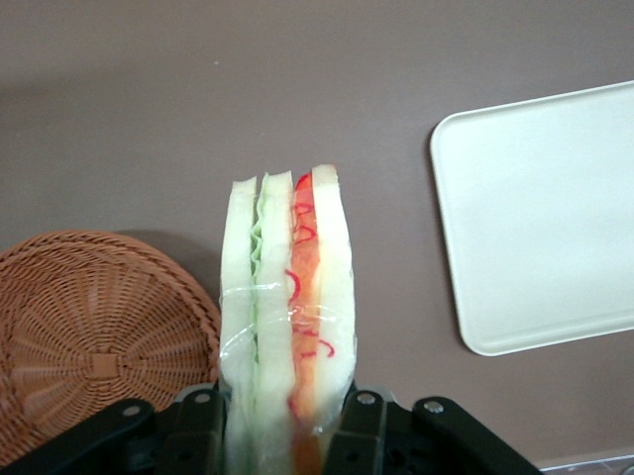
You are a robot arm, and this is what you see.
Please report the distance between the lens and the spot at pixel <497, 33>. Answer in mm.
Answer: 409 mm.
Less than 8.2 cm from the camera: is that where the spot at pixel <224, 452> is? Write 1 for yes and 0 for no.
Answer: 0
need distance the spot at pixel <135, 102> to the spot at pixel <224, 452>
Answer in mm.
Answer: 403 mm.
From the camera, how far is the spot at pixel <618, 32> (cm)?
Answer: 41.0 cm.
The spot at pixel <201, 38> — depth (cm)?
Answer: 40.5 cm.
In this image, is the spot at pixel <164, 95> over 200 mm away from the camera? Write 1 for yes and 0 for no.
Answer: 1
